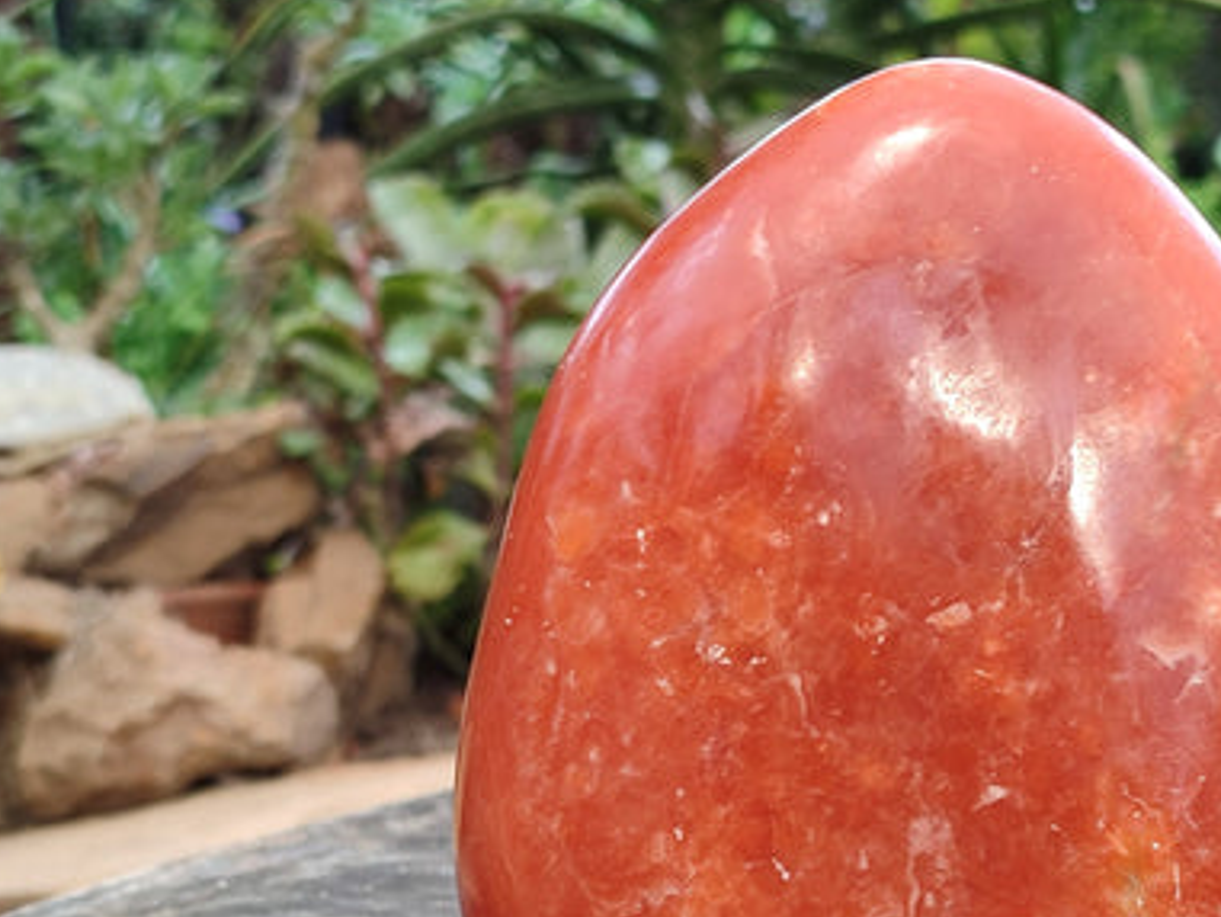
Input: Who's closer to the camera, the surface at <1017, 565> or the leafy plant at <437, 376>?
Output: The surface at <1017, 565>
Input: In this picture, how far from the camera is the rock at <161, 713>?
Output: 5.9 feet
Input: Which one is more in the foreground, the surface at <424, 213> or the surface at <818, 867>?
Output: The surface at <818, 867>
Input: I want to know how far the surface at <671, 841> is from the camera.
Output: 3.5 feet
